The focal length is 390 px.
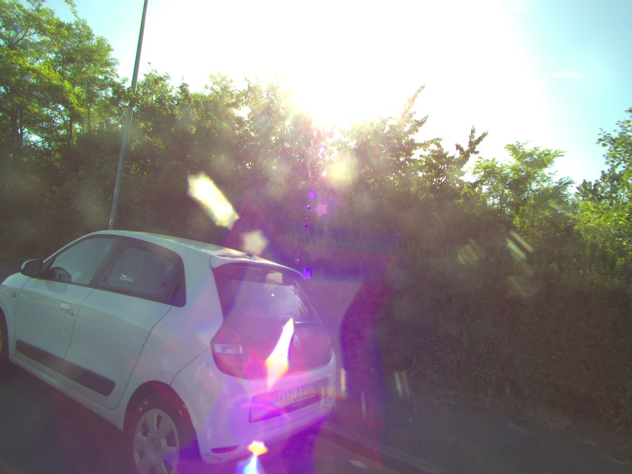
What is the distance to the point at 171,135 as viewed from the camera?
337 inches

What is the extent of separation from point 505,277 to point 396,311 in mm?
1439

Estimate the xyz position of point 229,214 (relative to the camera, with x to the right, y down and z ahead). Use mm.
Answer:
(-1985, -490, 8891)

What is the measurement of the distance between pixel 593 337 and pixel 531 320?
1.98 ft

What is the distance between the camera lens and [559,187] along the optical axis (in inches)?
359

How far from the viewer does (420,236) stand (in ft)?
28.6

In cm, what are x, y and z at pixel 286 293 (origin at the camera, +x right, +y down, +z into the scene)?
(-24, 44, 315)

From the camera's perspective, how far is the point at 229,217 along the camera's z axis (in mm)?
8851

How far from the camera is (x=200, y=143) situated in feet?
33.3

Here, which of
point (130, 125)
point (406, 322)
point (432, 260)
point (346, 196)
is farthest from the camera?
point (130, 125)

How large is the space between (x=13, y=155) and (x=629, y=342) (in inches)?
680

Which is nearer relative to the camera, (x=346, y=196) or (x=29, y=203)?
(x=346, y=196)

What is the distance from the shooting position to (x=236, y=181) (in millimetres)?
10496

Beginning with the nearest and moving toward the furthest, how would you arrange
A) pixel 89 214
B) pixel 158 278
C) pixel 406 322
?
1. pixel 158 278
2. pixel 406 322
3. pixel 89 214

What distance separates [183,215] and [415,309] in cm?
551

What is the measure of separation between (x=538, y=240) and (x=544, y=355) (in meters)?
2.26

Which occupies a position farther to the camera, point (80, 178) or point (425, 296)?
point (80, 178)

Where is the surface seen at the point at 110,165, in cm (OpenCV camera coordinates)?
(-649, -217, 1209)

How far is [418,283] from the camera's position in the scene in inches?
213

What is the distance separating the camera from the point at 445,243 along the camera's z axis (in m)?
6.80

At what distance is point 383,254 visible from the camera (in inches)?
238

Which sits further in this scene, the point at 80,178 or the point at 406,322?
the point at 80,178

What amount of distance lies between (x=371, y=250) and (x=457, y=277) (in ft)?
4.63
